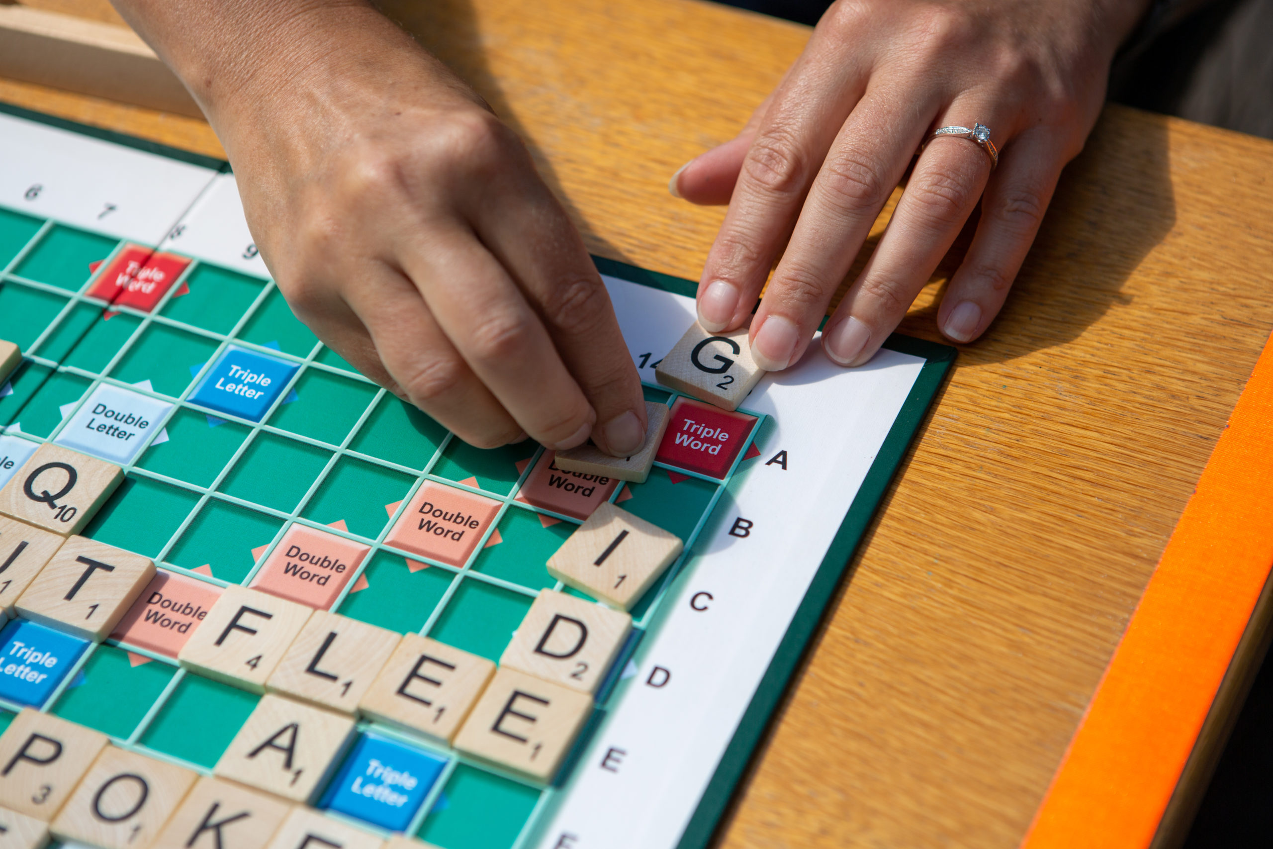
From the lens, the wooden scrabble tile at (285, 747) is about 23.0 cm away.
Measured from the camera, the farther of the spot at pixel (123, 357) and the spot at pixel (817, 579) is the spot at pixel (123, 357).
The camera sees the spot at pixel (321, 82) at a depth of 27.6 cm.
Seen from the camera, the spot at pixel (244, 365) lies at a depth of 29.5 cm.
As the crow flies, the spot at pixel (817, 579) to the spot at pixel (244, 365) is 16.4 cm.
